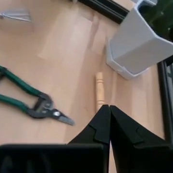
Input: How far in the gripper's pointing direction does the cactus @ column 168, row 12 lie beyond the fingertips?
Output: 22.3 cm
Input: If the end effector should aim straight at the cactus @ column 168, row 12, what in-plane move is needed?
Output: right: 12.5 cm / up: 8.3 cm
